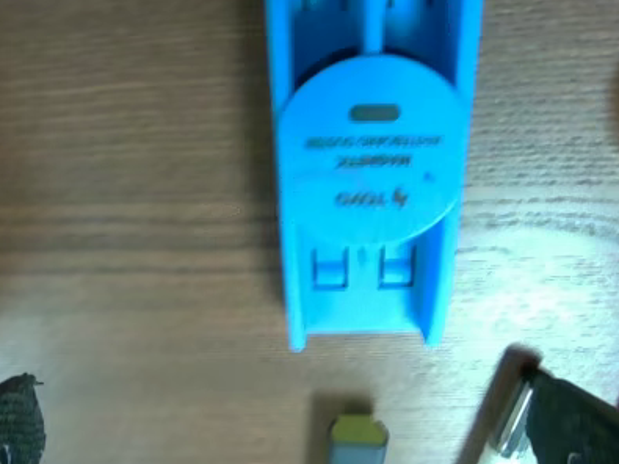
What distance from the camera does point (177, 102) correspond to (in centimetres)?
15.6

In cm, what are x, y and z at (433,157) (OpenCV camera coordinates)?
(3.3, -2.0, 13.7)

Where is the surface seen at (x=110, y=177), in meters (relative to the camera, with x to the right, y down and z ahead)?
(-0.067, -0.018, 0.167)

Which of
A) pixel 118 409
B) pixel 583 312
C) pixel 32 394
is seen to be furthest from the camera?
pixel 118 409

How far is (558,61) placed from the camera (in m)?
0.15

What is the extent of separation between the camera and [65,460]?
22.8 centimetres

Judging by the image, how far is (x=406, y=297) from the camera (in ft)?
0.59

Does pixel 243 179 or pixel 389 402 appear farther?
pixel 389 402

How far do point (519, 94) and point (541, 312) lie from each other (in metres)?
0.08

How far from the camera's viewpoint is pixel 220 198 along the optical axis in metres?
0.17

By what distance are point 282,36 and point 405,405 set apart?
15.6cm

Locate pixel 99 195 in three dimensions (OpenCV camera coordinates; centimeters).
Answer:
(-7.1, -1.3, 17.0)

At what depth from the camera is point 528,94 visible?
0.516 ft

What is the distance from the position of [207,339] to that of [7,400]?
0.384ft

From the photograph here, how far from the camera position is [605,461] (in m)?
0.08

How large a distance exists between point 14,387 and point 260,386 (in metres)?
0.13

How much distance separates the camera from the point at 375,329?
18.6cm

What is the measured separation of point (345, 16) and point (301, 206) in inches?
2.04

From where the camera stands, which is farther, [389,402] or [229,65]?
[389,402]

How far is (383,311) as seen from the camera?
18.2 centimetres

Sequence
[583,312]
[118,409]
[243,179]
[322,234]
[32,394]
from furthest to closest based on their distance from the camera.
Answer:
[118,409] → [583,312] → [243,179] → [322,234] → [32,394]

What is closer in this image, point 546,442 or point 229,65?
point 546,442

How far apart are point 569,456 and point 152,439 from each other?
185 millimetres
